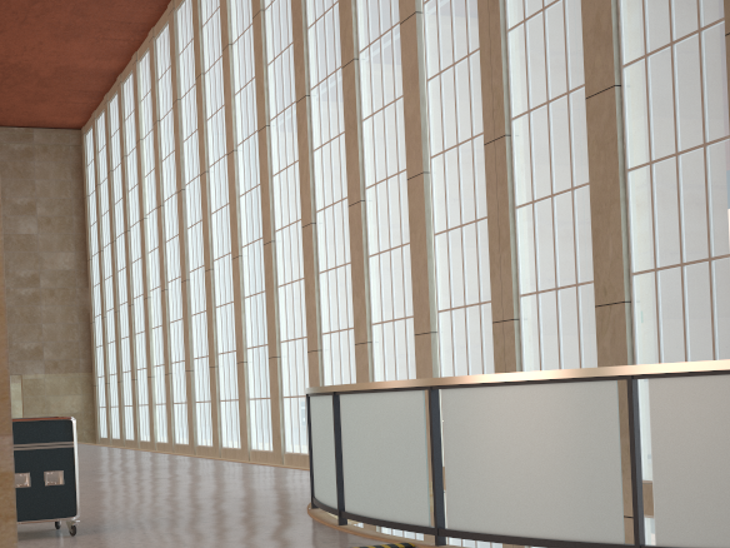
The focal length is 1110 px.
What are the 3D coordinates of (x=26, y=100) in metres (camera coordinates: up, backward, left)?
(8.73, -56.03, 17.08)

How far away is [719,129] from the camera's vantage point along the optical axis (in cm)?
1682

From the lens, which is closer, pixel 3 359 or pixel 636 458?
pixel 3 359

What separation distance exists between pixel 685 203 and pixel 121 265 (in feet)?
132

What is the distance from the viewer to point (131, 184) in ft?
169

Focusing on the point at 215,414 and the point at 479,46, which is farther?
the point at 215,414

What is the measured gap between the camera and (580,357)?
19.7 metres

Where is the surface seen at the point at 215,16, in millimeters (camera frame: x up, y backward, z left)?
(8823, -39280, 5208)

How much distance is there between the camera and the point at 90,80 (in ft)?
176

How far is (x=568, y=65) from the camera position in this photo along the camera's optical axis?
66.3 feet

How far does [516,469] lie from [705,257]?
7.65 m

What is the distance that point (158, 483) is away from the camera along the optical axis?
2251 centimetres

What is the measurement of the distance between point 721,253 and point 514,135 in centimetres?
607

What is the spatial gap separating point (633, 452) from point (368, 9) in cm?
1986

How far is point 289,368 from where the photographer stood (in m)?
32.8

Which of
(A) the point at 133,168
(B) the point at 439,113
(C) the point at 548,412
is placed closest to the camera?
(C) the point at 548,412

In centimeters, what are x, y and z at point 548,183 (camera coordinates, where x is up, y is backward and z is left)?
(160, -2074, -329)

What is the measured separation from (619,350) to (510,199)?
4363 mm

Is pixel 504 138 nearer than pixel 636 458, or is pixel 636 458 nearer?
pixel 636 458

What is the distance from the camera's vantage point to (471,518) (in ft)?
36.0

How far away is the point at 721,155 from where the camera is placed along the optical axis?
660 inches

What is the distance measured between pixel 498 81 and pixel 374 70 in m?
6.03

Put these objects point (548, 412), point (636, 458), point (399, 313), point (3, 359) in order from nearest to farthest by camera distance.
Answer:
point (3, 359) < point (636, 458) < point (548, 412) < point (399, 313)
